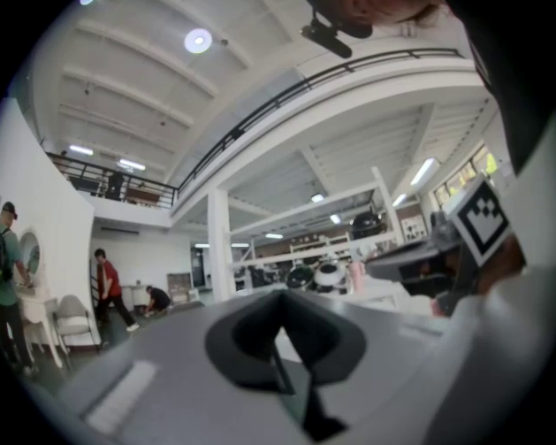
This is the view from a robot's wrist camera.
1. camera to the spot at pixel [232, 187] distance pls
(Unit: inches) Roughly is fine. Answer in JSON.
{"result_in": 79}
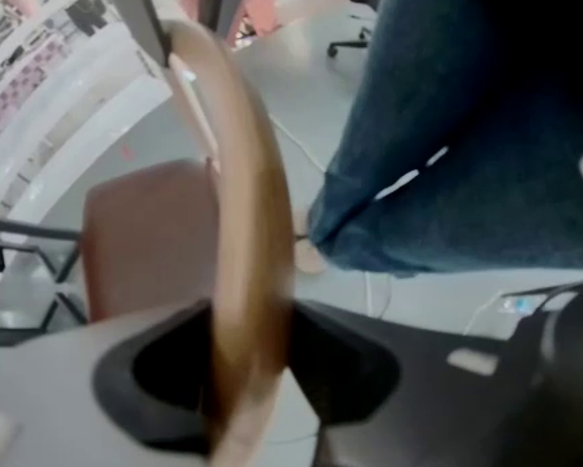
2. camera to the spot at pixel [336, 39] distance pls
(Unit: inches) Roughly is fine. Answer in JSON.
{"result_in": 39}
